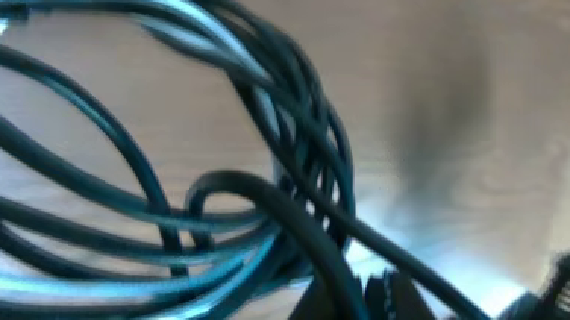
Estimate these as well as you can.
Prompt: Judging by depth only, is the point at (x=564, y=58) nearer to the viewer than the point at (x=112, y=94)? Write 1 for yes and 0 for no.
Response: 0

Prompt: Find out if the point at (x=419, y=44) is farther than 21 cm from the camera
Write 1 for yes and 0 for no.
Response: 1

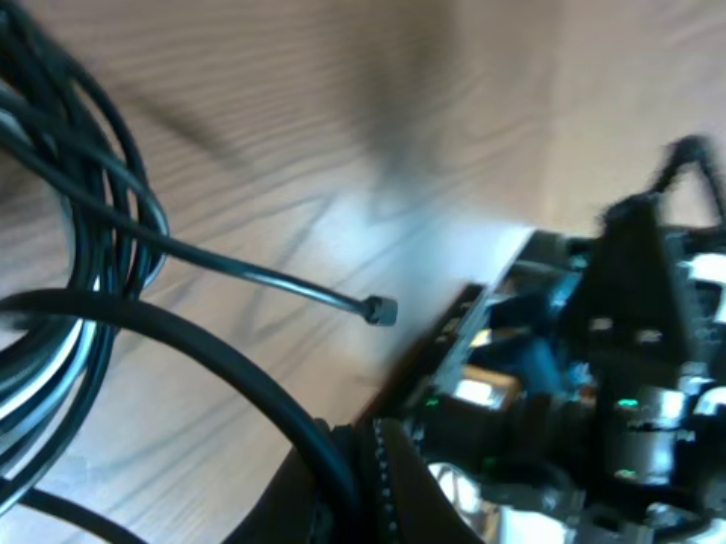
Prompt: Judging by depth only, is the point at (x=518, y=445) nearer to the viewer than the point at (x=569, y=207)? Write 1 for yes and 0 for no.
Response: 1

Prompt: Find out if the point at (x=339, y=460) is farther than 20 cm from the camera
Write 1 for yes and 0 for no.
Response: 0

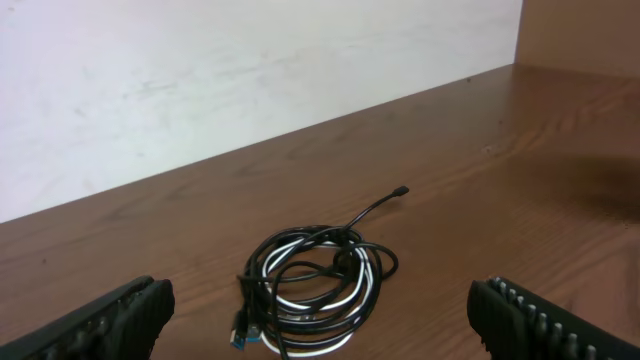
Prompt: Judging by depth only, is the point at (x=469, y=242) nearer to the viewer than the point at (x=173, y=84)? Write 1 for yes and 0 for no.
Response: 1

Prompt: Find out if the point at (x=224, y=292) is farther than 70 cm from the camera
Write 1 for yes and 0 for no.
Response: 0

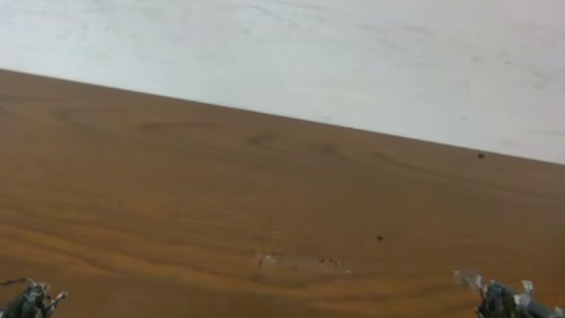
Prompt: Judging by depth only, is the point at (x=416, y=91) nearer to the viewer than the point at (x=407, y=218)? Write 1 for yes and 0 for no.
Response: 0

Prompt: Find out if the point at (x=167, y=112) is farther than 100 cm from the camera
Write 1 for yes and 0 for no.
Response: 0

